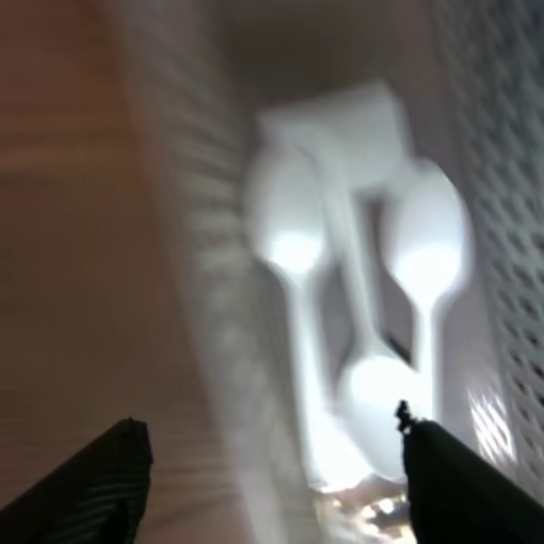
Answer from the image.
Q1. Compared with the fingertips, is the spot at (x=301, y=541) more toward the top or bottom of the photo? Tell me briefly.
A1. The spot at (x=301, y=541) is nearer the bottom of the photo than the fingertips.

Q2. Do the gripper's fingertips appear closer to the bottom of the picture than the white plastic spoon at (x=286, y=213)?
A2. Yes.

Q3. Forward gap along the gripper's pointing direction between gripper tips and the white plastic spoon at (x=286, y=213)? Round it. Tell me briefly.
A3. 0.16 meters in the pointing direction.

